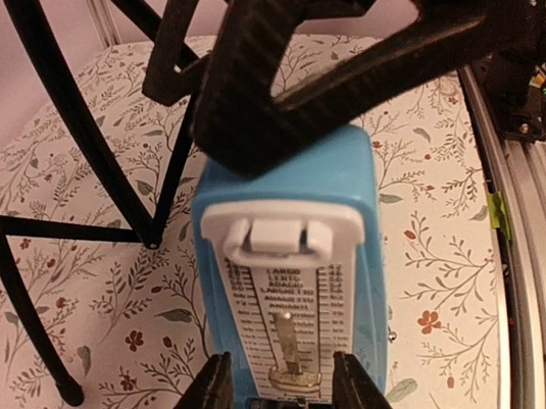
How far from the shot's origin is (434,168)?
32.5 centimetres

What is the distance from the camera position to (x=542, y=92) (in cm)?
37.4

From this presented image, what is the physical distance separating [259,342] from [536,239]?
0.949 ft

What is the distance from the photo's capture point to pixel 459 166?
0.322 meters

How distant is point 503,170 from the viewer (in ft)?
1.019

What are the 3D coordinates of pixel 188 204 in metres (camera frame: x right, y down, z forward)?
(-0.084, 0.000, 0.337)

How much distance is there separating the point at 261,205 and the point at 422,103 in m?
0.402

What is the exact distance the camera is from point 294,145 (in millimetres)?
64

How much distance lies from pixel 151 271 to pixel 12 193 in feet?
0.928

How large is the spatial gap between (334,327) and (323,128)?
0.175 ft

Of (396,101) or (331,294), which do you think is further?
(396,101)

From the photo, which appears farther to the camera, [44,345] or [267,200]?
[44,345]

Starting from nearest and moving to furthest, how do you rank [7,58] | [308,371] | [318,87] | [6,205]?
1. [318,87]
2. [308,371]
3. [6,205]
4. [7,58]

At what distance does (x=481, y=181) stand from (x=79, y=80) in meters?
0.691

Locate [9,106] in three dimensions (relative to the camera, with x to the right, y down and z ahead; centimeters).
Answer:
(-47.2, -17.0, 48.3)

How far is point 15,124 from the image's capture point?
0.502 m

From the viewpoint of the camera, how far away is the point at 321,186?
0.209ft

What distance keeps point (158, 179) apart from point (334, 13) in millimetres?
285

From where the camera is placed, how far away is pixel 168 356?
24.0 centimetres

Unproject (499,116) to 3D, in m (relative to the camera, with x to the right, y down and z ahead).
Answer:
(0.275, -0.105, 0.351)

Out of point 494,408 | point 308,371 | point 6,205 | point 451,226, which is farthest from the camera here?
point 6,205

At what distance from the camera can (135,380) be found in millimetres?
228

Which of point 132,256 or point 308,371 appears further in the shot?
point 132,256
